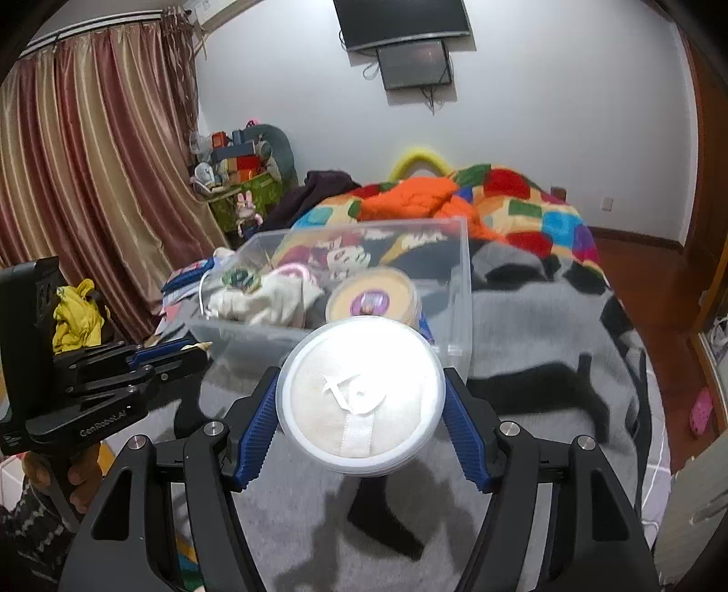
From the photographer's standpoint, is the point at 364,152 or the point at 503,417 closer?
the point at 503,417

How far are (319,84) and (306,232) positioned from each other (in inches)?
67.87

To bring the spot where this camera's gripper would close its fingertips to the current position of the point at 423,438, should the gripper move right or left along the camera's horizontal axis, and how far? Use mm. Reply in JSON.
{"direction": "right", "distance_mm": 20}

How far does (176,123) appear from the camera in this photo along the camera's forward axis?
144.0cm

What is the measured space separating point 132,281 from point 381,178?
1765 millimetres

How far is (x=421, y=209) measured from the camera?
0.472 metres

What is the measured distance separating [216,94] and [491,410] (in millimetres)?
2519

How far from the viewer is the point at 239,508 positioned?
151 mm

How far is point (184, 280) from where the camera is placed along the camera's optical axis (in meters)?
0.803

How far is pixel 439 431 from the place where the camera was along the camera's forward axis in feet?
0.589

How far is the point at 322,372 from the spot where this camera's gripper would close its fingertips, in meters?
0.031

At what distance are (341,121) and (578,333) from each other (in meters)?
1.830

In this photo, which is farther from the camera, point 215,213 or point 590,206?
point 215,213

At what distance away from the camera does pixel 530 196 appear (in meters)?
0.683

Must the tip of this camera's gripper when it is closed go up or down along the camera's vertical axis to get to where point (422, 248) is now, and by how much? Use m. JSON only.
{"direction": "up", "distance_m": 0.093}

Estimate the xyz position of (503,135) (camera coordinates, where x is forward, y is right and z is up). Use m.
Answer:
(1.285, 0.854, 0.988)

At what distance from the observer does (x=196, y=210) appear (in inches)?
65.67

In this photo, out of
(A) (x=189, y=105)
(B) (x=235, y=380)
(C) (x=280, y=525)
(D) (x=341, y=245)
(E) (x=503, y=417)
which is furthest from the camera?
(A) (x=189, y=105)

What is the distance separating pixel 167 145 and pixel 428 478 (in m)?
2.214

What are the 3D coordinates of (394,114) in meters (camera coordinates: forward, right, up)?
(1.425, 0.220, 1.141)

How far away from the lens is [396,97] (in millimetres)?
1346

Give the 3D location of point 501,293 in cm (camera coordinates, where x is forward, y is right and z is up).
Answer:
(25.0, 13.9, 0.9)

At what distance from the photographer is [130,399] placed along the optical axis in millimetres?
105

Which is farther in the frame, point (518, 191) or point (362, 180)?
point (362, 180)

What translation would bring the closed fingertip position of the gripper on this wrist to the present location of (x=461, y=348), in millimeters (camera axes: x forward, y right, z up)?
(14, 54, 12)

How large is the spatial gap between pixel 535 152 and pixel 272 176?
171.5cm

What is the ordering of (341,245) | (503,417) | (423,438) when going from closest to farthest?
1. (423,438)
2. (503,417)
3. (341,245)
